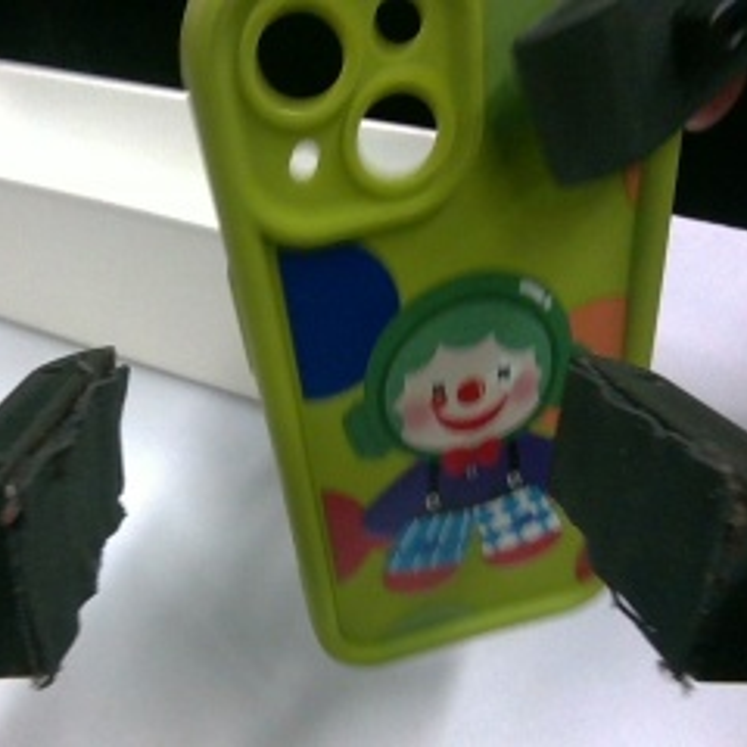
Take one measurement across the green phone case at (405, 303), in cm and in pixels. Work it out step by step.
True size ~ 8.3 cm
Endpoints: (247, 339), (663, 247)
Size in the image = sqrt((663 - 247)**2 + (339 - 247)**2) = 426 px
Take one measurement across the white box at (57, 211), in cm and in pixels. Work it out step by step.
True size ~ 12.5 cm
Endpoints: (23, 322), (100, 78)
Size in the image = sqrt((100 - 23)**2 + (322 - 78)**2) = 256 px
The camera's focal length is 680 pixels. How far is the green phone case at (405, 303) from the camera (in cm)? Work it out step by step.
Depth = focal length * true size / size in the image = 680 * 8.3 / 426 = 13.2 cm
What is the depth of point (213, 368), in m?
0.29
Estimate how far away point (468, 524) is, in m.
0.15
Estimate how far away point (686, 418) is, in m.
0.07
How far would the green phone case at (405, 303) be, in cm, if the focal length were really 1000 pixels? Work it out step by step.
Depth = focal length * true size / size in the image = 1000 * 8.3 / 426 = 19.5 cm
